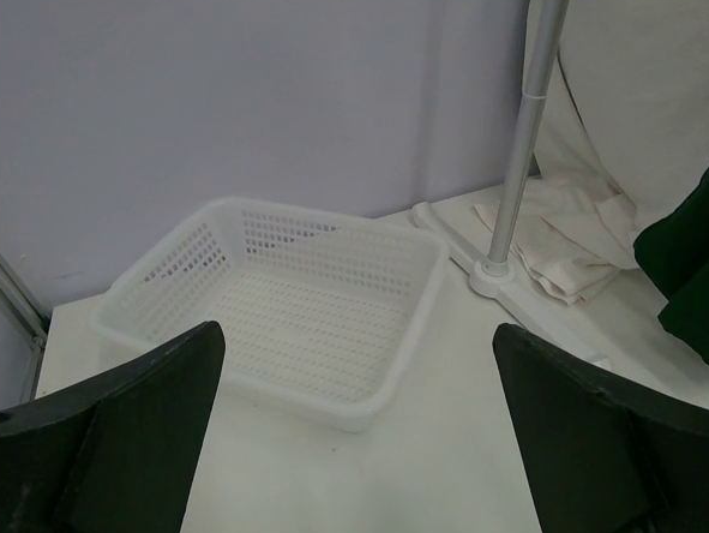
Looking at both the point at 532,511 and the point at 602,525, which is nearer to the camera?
the point at 602,525

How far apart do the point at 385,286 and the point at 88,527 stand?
0.541 meters

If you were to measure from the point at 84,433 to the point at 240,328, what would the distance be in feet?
1.771

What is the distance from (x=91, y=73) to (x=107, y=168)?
11.3cm

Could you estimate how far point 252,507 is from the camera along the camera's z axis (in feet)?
1.428

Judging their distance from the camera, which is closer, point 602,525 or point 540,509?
point 602,525

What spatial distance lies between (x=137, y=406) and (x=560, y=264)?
62.0cm

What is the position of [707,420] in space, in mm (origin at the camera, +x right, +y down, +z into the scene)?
(56, 24, 71)

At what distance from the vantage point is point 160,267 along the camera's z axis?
22.98 inches

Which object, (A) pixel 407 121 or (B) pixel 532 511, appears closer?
(B) pixel 532 511

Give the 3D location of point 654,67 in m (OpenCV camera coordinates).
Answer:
(0.390, -0.258, 0.596)

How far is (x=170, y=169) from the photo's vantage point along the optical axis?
615mm

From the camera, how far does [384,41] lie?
0.605 m

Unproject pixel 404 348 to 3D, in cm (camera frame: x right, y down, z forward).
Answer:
(4.7, 7.7, 43.6)

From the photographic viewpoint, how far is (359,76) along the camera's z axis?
2.041 feet

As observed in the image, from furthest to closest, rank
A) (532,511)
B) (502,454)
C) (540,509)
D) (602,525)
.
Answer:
(502,454) → (532,511) → (540,509) → (602,525)

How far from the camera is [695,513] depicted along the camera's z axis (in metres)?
0.060

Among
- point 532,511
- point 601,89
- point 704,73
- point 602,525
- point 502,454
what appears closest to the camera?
point 602,525

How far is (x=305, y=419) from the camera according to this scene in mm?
501

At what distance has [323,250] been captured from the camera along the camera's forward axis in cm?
62.6

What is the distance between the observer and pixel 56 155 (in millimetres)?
559

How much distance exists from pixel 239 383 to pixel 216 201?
314mm

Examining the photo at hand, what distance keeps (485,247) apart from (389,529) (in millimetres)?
417
